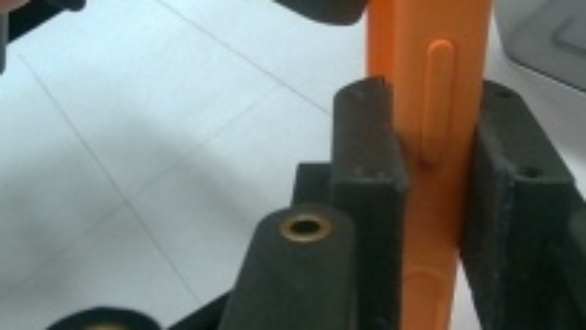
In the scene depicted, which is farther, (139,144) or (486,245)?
(139,144)

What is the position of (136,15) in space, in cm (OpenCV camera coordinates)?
(-10.7, -10.4, 43.8)

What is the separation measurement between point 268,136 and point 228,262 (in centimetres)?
6.8

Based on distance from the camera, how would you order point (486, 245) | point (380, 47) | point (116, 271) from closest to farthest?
point (486, 245) < point (380, 47) < point (116, 271)

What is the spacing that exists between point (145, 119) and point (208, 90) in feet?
0.121

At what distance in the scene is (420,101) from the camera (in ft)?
0.265

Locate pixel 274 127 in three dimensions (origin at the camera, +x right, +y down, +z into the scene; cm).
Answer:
(-0.8, -1.8, 29.5)

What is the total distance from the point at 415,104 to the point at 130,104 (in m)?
0.299

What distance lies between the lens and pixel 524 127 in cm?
8.5

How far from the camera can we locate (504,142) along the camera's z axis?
8.0 cm

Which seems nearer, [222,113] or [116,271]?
[116,271]

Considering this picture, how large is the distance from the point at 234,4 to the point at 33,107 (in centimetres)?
13.8

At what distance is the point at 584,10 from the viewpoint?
25.9cm

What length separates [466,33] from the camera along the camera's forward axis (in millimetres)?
75

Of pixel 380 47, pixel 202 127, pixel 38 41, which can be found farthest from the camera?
pixel 38 41

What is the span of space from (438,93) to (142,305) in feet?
0.659

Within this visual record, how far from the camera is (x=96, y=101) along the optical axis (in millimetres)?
375

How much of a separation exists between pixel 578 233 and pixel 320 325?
0.032 metres

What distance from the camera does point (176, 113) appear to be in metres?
0.335

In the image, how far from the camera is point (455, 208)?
0.089 m

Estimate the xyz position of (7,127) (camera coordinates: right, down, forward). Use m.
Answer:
(-0.170, -0.024, 0.395)

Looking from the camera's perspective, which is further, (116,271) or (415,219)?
(116,271)

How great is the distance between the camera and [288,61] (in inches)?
12.91
